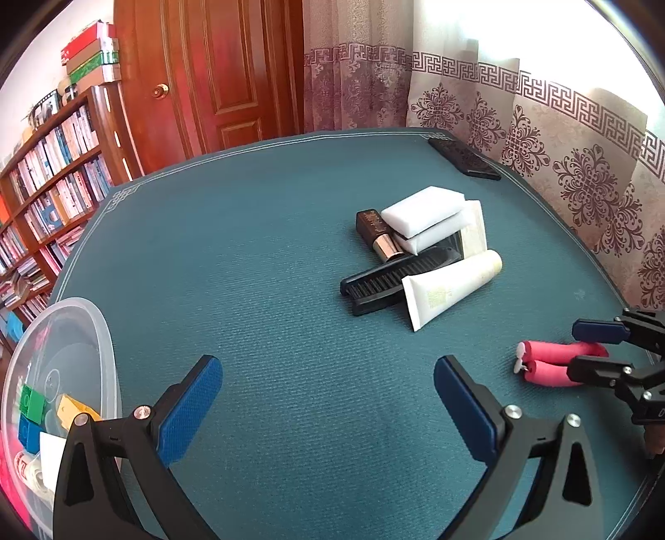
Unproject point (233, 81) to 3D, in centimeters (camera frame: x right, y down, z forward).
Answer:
(-38.5, -83.0, 74.7)

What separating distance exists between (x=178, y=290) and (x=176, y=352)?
0.201 ft

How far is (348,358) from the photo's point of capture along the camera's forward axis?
0.507ft

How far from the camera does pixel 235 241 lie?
0.757 feet

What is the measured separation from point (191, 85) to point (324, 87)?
625 millimetres

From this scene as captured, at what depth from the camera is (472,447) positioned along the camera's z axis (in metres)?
0.07

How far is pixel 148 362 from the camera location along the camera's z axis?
15.0 cm

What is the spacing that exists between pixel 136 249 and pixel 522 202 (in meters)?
0.52

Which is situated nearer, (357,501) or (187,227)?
(357,501)

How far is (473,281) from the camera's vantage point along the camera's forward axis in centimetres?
17.1

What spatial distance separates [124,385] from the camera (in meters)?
0.14

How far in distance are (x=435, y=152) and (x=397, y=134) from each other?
11.0 cm

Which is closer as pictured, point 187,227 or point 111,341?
point 111,341

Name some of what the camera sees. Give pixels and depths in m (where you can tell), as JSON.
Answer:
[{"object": "black phone", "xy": [464, 164], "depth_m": 0.332}, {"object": "clear plastic container", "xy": [62, 374]}]

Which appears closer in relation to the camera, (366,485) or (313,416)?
(366,485)

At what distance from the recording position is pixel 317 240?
0.23m

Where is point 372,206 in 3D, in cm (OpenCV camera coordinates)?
(4.7, -8.2, 26.0)

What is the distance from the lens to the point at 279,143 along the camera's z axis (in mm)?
414
